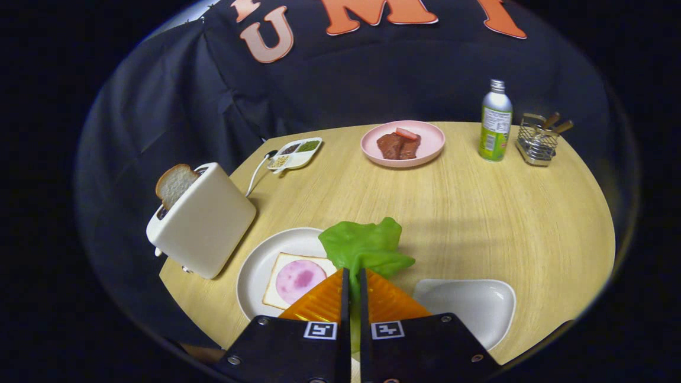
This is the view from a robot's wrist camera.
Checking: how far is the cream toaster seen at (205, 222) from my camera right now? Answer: about 28.3 centimetres
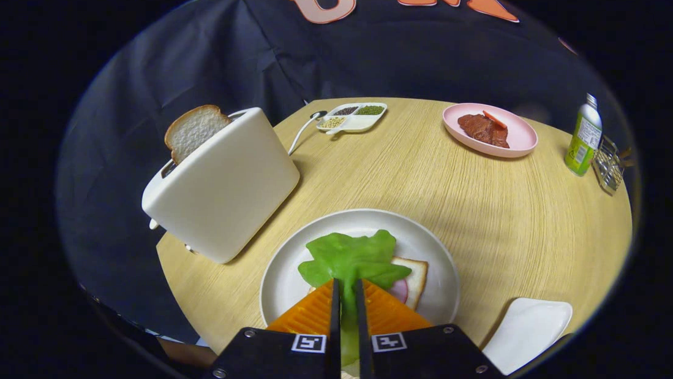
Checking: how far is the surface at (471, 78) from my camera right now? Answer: about 40.1 centimetres
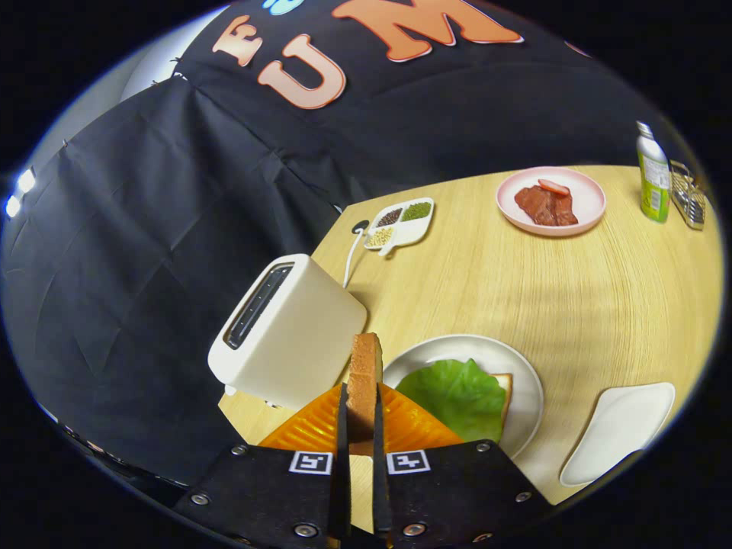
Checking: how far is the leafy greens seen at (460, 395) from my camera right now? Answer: about 21.7 centimetres
